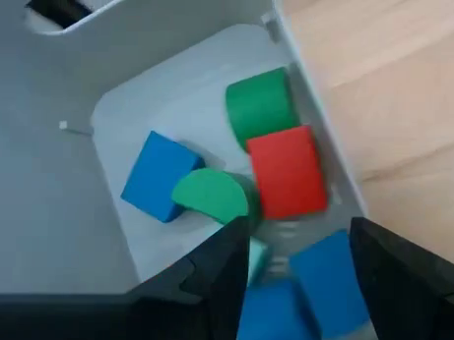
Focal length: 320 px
1. Suppose the image is mirrored top-to-bottom; is the blue cube seen at (x=165, y=161) then positioned lower in it than the green block seen at (x=260, y=106)?
(A) yes (B) no
B
2. Would light from a torch held at the blue cube seen at (x=165, y=161) have to travel right or left across the picture to reach the red block seen at (x=284, y=156)?
(A) right (B) left
A
3. A person facing the same way as the camera: which side of the red block seen at (x=284, y=156) is the blue cube seen at (x=165, y=161) on for them, right or left?
(A) right (B) left
B
